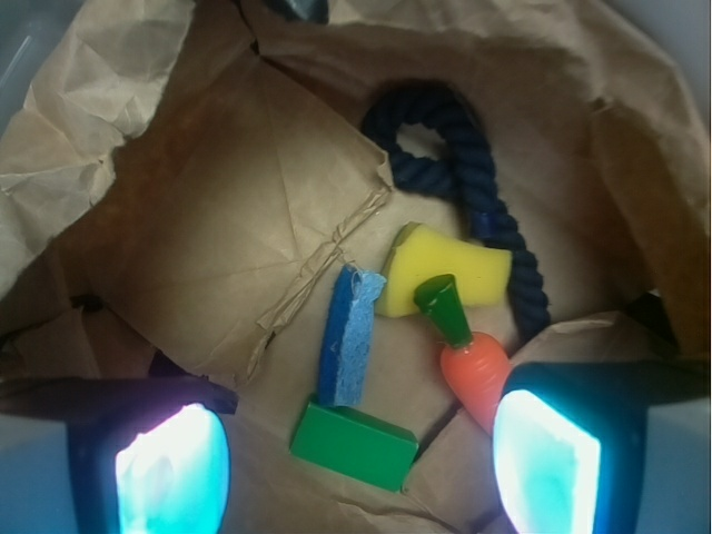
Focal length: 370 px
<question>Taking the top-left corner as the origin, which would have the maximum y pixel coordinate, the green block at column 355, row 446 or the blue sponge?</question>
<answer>the green block</answer>
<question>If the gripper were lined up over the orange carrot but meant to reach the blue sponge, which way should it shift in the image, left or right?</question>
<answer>left</answer>
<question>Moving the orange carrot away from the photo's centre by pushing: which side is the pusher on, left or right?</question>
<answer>left</answer>
